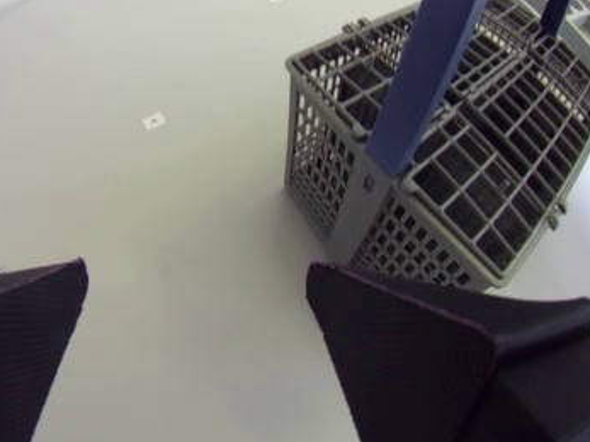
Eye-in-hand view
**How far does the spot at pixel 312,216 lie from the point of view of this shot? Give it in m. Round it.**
Approx. 0.27 m

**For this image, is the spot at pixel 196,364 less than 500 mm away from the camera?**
Yes

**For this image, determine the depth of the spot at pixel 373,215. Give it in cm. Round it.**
Approx. 18 cm

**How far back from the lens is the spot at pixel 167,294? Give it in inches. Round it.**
Approx. 10 in

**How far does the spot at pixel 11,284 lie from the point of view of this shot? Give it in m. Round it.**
Approx. 0.06 m

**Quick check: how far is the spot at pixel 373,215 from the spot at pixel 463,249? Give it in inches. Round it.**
Approx. 2 in

